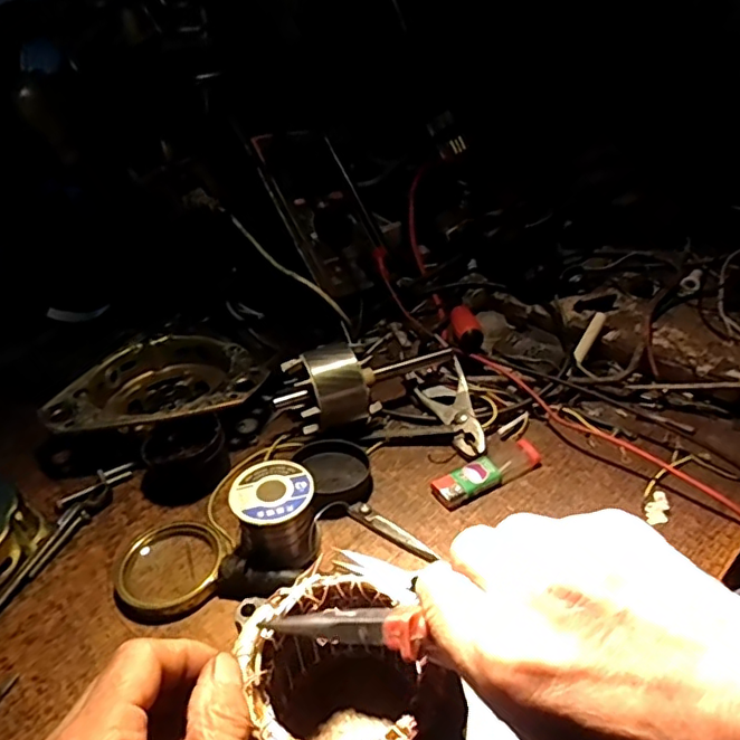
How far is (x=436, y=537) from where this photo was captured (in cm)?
41.4

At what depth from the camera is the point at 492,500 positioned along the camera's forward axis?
43.4cm

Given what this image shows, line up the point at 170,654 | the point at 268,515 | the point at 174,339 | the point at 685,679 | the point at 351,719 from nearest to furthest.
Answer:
the point at 685,679, the point at 170,654, the point at 351,719, the point at 268,515, the point at 174,339

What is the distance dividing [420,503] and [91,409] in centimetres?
26.1

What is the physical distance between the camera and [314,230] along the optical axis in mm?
608

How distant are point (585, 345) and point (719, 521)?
186 mm

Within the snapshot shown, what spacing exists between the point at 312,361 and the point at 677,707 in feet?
1.11

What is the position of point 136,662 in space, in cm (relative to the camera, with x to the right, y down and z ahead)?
(-9.1, 11.5, 24.6)

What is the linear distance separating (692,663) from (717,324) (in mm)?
417

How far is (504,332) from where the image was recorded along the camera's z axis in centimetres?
57.0

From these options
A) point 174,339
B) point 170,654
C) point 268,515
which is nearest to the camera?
point 170,654

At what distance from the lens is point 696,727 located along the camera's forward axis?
17.7 cm

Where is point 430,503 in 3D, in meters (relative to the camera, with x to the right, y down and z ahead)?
(0.043, 0.093, 0.436)

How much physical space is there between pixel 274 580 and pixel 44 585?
0.15m

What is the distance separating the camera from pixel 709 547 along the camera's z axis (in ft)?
1.29

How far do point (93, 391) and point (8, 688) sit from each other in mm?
232

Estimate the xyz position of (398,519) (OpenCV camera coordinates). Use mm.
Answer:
(20, 102, 426)

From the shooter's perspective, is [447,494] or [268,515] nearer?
[268,515]

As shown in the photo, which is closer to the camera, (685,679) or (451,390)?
(685,679)

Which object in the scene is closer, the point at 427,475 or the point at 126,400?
the point at 427,475

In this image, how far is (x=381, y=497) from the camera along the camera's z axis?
17.54 inches

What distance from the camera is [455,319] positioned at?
559mm

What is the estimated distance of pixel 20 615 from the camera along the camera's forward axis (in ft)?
1.26
